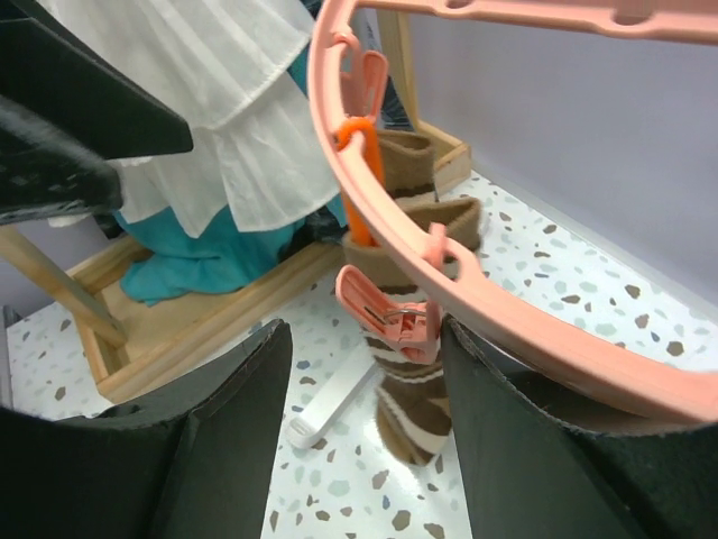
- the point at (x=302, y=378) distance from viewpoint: 0.503 m
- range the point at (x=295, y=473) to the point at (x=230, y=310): 0.202 m
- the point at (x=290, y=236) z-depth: 0.553 m
